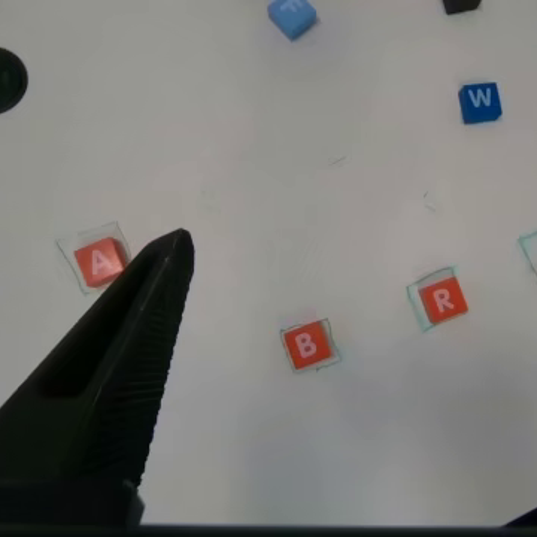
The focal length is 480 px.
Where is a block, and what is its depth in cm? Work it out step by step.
Position in the image: (481, 106)
Endpoints: (477, 83), (483, 121)
Apparent size = sqrt((483 - 477)^2 + (121 - 83)^2) = 38 px
True size ≈ 3.3 cm
Depth = focal length * true size / apparent size = 480 * 3.3 / 38 = 41.7 cm
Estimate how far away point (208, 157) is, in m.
0.397
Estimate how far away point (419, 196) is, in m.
0.409
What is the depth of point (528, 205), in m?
0.417
